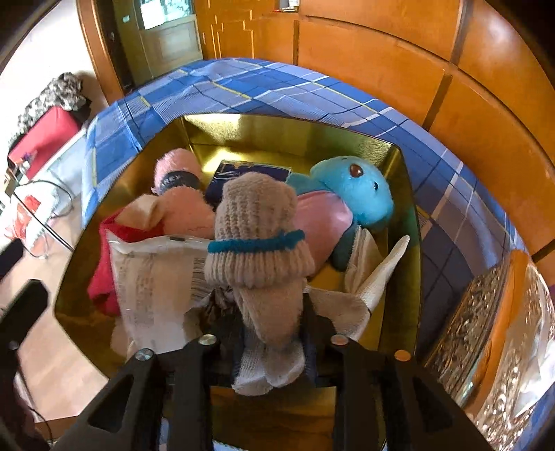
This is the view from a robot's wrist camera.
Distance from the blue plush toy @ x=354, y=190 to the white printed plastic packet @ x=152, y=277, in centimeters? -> About 15.0 centimeters
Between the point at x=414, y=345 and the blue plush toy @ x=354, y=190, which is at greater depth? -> The blue plush toy @ x=354, y=190
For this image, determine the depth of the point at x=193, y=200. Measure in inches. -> About 6.5 inches
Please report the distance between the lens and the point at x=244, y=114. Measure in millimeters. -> About 214 millimeters
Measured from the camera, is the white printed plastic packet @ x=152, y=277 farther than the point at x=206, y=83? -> No
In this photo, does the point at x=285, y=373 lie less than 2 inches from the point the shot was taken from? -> No
